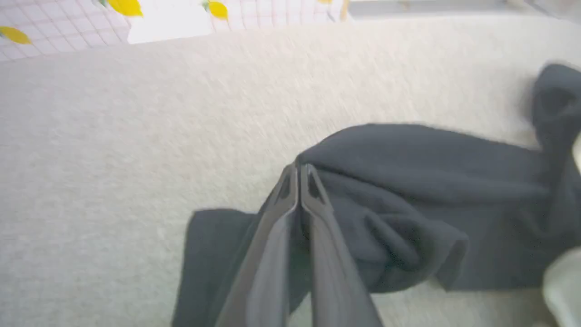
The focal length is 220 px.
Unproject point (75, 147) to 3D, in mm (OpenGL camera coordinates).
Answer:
(-172, 6, -171)

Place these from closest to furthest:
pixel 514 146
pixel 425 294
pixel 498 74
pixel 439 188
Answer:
pixel 425 294 → pixel 439 188 → pixel 514 146 → pixel 498 74

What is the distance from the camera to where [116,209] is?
0.478ft

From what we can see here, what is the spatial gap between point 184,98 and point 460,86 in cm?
27.7

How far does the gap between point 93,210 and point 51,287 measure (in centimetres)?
4.8

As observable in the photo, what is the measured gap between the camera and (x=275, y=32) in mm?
273

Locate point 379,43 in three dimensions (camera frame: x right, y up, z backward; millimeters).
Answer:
(109, 136, -266)

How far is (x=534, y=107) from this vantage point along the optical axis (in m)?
0.21

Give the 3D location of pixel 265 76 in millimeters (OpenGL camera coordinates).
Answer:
(-24, 79, -222)

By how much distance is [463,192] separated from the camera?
15.4 cm

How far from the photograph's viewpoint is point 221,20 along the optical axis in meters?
0.70

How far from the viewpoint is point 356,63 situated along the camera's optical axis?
24.1 cm

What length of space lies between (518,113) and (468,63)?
0.267ft

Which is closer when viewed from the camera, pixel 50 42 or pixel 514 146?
pixel 514 146

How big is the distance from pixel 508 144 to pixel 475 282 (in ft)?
0.41

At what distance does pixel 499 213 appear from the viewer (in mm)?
153

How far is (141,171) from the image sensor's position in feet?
0.53

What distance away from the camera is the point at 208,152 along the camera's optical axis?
6.71 inches

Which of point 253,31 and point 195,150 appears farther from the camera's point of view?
point 253,31

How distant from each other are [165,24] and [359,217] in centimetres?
79.7

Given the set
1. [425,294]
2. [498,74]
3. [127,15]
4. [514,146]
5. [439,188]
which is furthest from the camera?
[127,15]

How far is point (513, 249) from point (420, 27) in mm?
287

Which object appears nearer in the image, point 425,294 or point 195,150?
point 425,294
